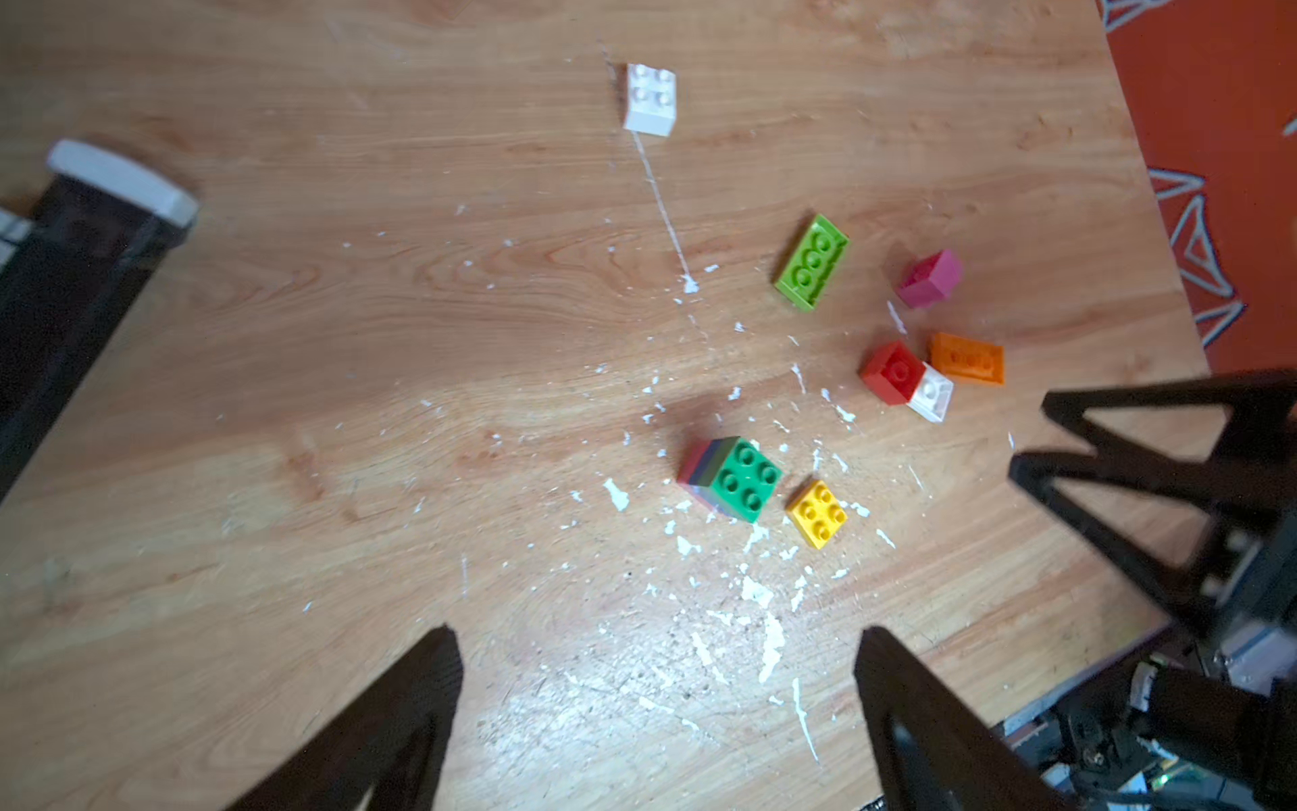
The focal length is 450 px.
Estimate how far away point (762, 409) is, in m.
0.315
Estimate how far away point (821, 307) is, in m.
0.340
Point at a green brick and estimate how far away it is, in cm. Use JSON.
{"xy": [744, 478], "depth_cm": 24.2}
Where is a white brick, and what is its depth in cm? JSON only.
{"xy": [650, 99], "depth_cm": 29.9}
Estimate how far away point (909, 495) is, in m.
0.340
